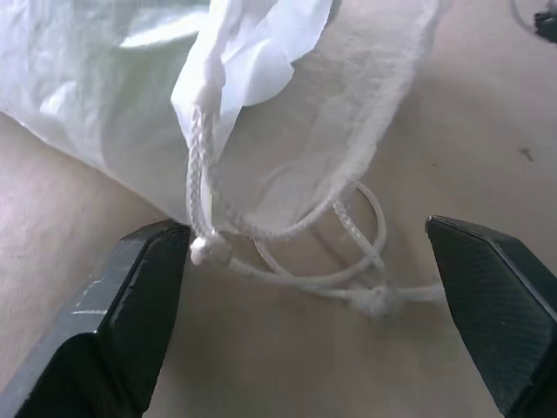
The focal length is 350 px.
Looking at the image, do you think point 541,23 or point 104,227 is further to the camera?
point 541,23

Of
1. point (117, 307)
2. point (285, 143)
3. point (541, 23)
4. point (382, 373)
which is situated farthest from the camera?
point (541, 23)

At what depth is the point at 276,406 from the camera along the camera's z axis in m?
0.079

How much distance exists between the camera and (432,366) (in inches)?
3.49

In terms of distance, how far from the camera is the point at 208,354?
0.082m

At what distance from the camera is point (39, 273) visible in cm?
8.6

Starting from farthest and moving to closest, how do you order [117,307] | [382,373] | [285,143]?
[285,143] → [382,373] → [117,307]

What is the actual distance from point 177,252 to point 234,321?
0.023 metres

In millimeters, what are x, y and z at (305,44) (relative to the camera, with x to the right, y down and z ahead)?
(12, -69, 142)

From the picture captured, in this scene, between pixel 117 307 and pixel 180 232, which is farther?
pixel 180 232

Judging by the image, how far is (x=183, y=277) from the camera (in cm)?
9.0

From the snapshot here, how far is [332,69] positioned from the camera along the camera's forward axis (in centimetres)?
14.7

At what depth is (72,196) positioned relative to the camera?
3.87 inches

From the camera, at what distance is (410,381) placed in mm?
86

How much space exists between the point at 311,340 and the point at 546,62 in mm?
233

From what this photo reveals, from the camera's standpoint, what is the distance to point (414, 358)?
9.0 centimetres

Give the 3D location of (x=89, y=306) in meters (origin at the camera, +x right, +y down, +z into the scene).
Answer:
(-0.033, 0.017, 0.060)

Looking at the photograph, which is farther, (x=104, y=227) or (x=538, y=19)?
(x=538, y=19)

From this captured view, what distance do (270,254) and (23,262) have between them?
6.4cm

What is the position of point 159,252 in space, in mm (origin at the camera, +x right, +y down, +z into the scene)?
(-26, 9, 77)

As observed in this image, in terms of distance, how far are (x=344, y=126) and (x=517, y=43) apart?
168 mm

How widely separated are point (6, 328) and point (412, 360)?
0.325ft
